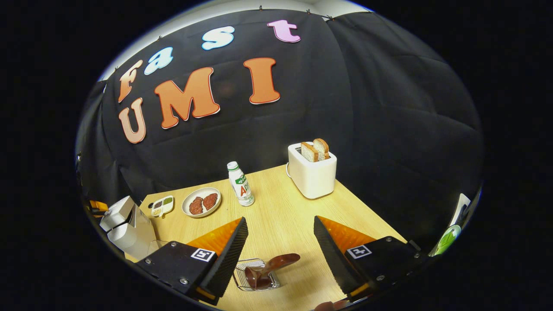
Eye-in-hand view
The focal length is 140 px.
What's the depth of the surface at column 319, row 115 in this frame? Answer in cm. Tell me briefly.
74.9 cm from the camera.
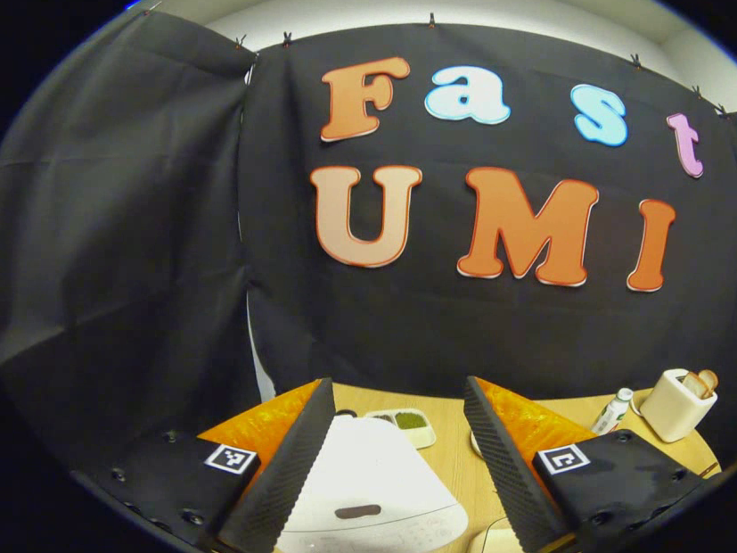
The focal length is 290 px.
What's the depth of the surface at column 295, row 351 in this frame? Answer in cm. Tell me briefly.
98.0 cm from the camera.
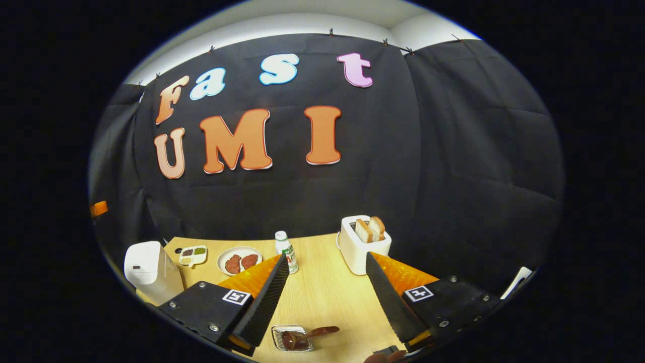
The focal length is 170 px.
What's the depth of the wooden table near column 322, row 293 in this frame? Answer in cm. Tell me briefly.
40.0 cm from the camera.
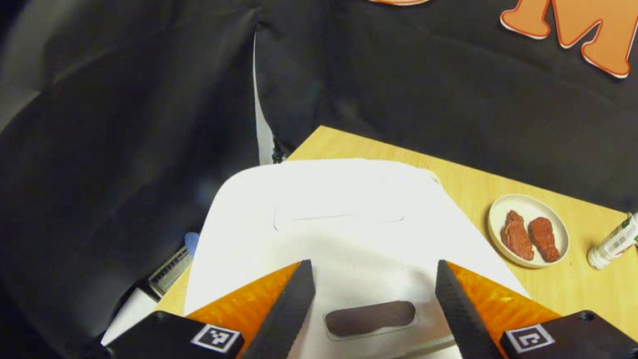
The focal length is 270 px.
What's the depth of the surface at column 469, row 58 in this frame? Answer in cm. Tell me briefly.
48.6 cm from the camera.
